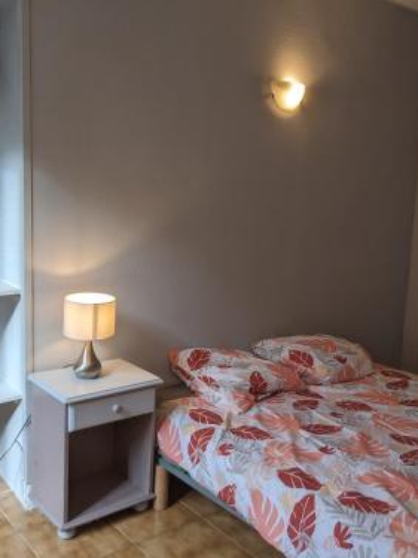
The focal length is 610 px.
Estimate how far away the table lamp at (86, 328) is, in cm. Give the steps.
Edges: (89, 291), (89, 378)
Actual span ~ 34.2 cm
Span in the image = 378 - 291 = 87 px
Depth = focal length * actual span / span in the image = 610 * 34.2 / 87 = 239.8 cm
